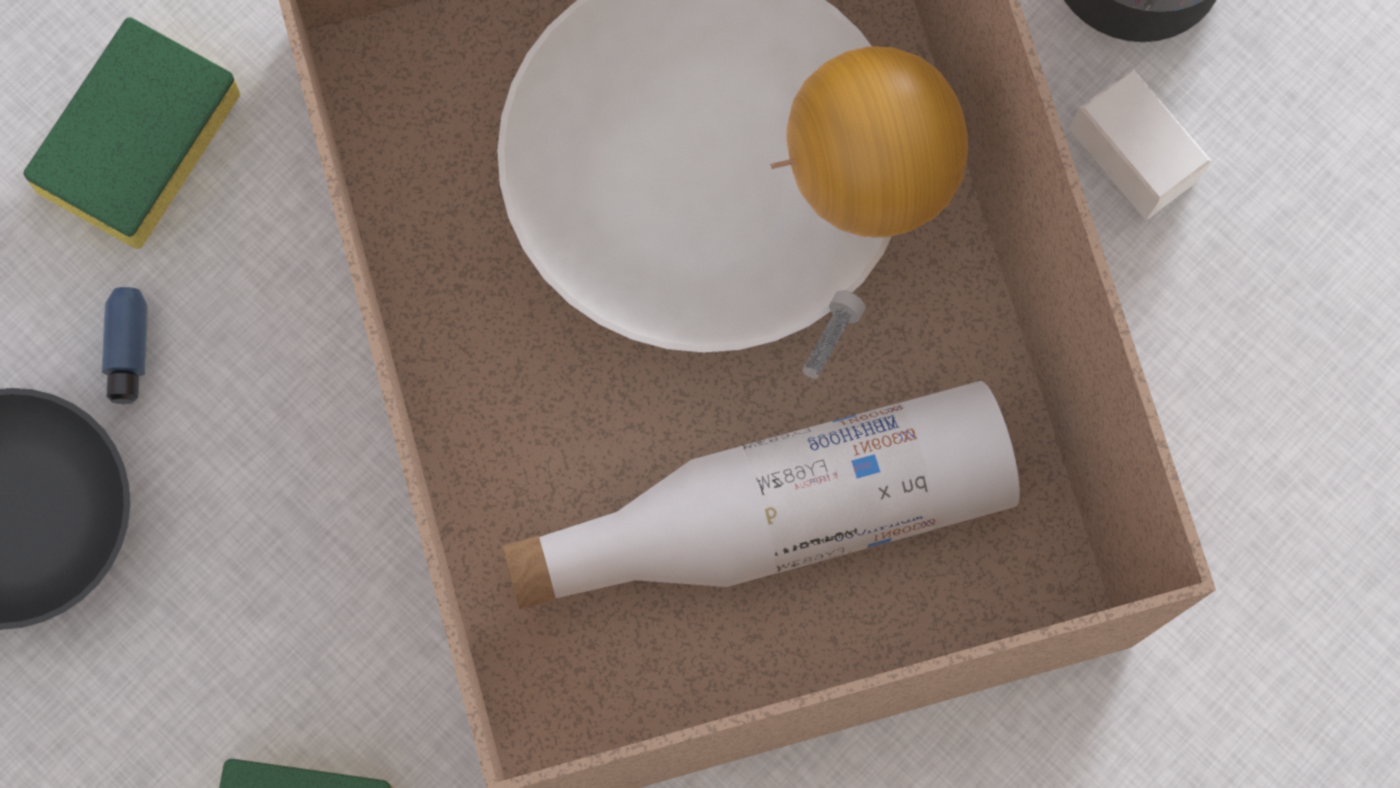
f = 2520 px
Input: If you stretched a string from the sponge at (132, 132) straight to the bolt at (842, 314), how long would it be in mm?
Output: 347
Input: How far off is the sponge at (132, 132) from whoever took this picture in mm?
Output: 1188
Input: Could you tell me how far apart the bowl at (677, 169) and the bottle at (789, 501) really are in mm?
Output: 188
